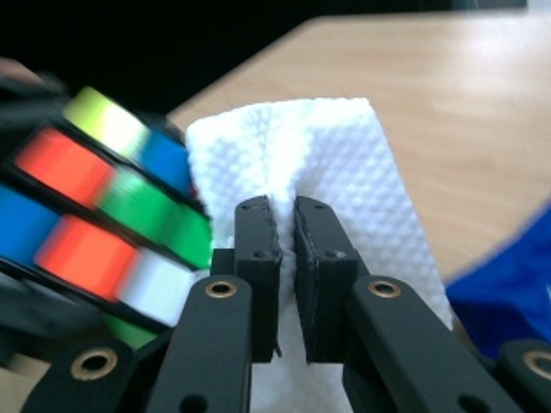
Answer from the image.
Please report the distance between the lens and the spot at (375, 25). [inches]
Its depth is about 20.5 inches.
Please report the distance between the lens and the folded white wipe at (315, 163). [inches]
Its depth is about 4.3 inches.
Please report the distance between the lens and the spot at (42, 100). [inches]
Its depth is about 5.3 inches.
Please report the distance between the lens and the spot at (182, 65). [inches]
Its depth is about 43.9 inches.
Please report the distance between the lens and the spot at (146, 361). [inches]
Its depth is about 2.2 inches.
Please report the distance between the lens and the spot at (231, 322). [inches]
Its depth is about 2.4 inches.
